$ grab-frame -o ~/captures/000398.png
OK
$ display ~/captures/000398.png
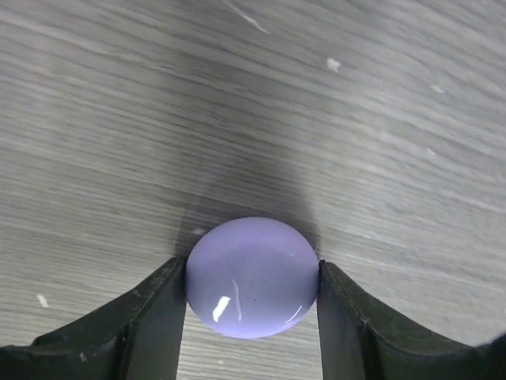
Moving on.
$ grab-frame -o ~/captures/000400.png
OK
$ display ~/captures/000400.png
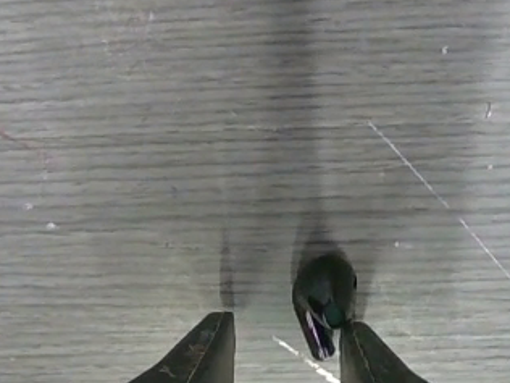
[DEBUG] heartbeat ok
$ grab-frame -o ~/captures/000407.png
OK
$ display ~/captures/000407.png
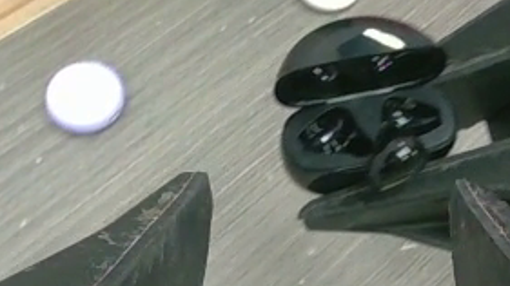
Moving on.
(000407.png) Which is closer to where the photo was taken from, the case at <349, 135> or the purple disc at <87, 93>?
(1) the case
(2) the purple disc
1

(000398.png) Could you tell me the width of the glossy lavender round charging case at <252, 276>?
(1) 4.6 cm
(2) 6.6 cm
1

